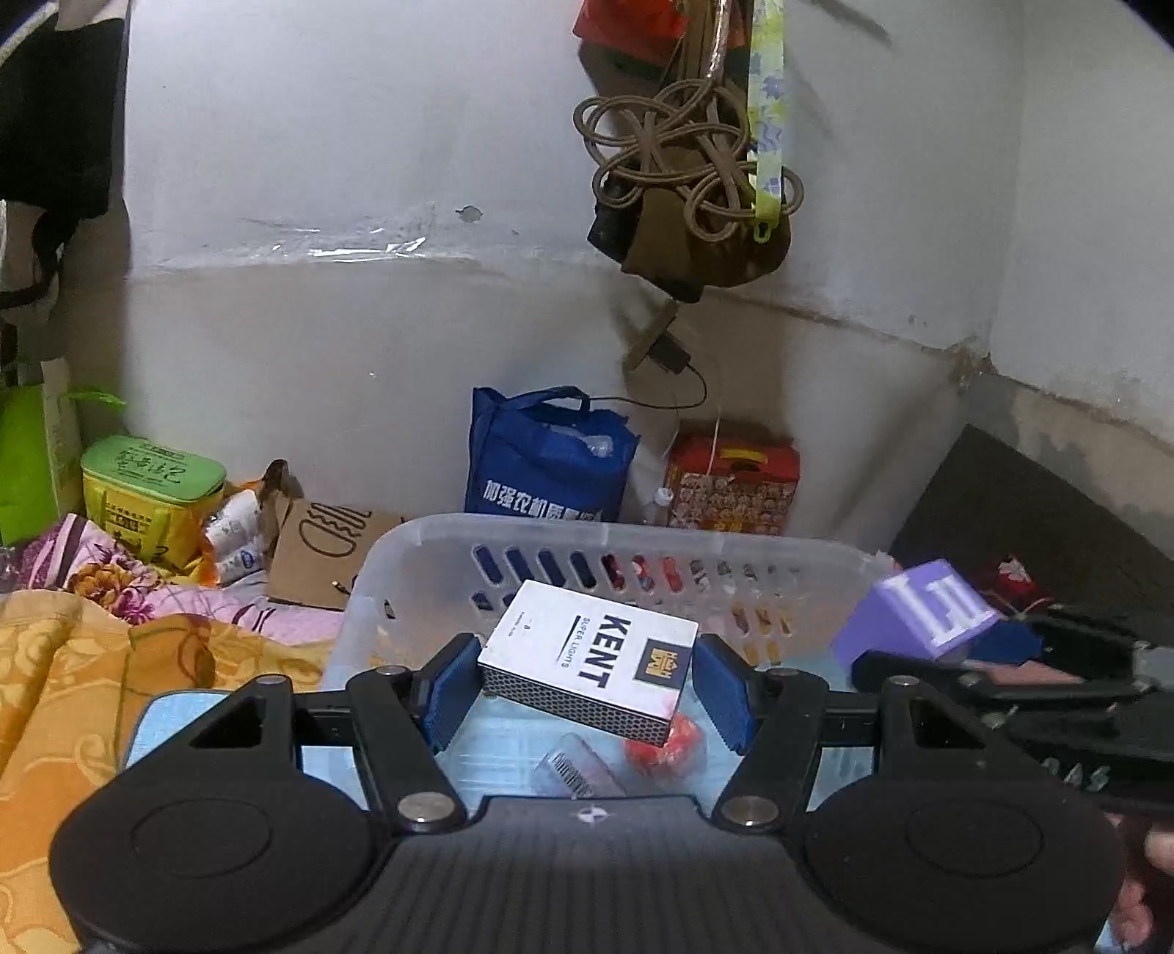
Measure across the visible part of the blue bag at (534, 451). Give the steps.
Real size ≈ 26.1 cm
Edges: (467, 447), (634, 457)
Size in the image = sqrt((634 - 467)^2 + (457 - 447)^2) = 167 px
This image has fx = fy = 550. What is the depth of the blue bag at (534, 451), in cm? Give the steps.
Depth = focal length * real size / size in the image = 550 * 26.1 / 167 = 86.0 cm
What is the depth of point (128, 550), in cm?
63.3
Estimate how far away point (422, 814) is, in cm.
5.9
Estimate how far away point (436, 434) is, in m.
0.89
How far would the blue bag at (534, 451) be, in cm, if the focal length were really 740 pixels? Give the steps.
Depth = focal length * real size / size in the image = 740 * 26.1 / 167 = 115.7 cm
